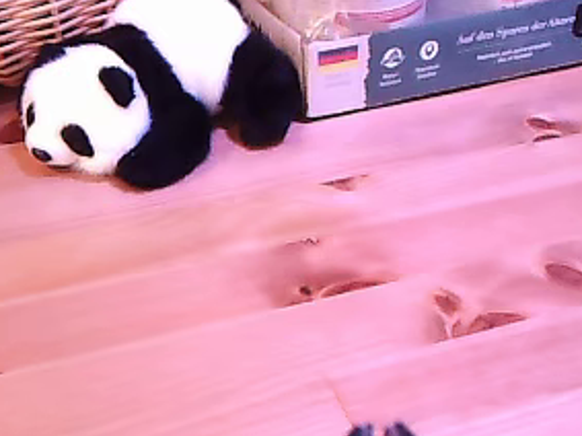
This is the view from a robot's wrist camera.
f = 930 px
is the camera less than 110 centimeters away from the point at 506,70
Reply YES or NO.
YES
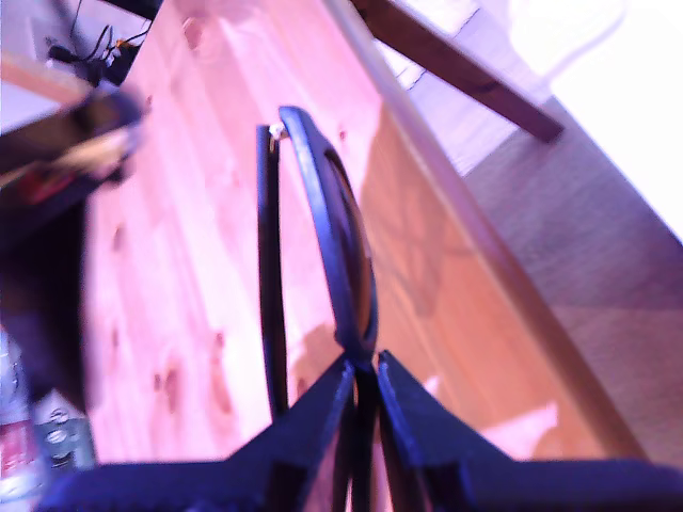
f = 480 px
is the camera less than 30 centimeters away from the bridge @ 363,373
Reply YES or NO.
YES
